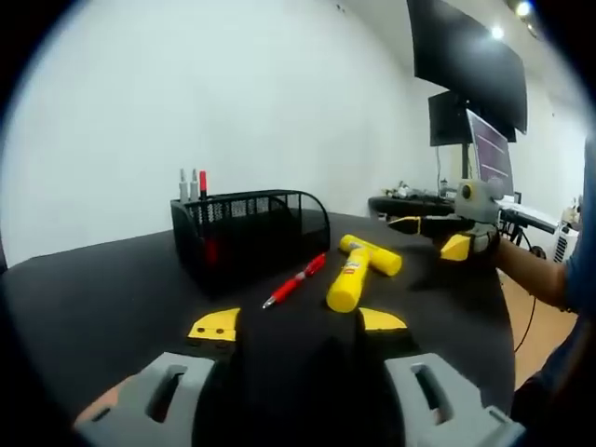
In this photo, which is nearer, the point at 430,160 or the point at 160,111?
the point at 160,111

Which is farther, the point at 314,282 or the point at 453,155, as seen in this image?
the point at 453,155

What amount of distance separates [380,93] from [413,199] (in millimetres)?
825

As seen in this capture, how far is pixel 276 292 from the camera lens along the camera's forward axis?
0.19m

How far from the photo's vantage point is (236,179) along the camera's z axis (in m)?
0.60

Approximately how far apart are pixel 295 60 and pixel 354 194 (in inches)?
30.83

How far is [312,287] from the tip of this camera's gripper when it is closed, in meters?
0.10

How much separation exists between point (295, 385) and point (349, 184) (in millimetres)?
1042

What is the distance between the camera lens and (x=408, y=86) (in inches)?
62.20

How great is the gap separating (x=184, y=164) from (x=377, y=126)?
121.7cm

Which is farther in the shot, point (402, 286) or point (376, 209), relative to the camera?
point (376, 209)

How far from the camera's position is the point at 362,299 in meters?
0.19

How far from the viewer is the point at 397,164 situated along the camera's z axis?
1.48m

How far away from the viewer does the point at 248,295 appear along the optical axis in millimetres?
198

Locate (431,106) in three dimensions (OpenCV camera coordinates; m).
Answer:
(0.824, -0.744, 0.887)

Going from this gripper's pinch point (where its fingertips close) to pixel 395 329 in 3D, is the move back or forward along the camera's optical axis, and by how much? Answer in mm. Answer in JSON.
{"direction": "back", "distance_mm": 39}

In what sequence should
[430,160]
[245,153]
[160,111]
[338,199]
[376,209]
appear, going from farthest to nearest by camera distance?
[430,160], [376,209], [338,199], [245,153], [160,111]

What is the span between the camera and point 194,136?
0.47 m

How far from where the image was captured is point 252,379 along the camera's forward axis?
3.78 inches

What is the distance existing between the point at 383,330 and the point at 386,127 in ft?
5.01

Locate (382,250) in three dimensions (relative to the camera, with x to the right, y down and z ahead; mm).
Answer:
(112, 38, 257)

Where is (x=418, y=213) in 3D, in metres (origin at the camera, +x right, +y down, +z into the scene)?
(0.720, -0.061, 1.068)

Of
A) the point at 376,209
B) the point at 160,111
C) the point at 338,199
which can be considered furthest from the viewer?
the point at 376,209

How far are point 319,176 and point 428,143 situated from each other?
175.0cm

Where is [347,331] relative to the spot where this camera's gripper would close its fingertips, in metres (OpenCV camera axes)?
(0.041, 0.040, 0.021)

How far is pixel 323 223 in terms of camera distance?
0.53 m

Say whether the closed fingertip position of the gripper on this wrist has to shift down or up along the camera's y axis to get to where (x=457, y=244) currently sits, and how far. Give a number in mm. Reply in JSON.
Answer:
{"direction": "up", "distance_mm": 27}
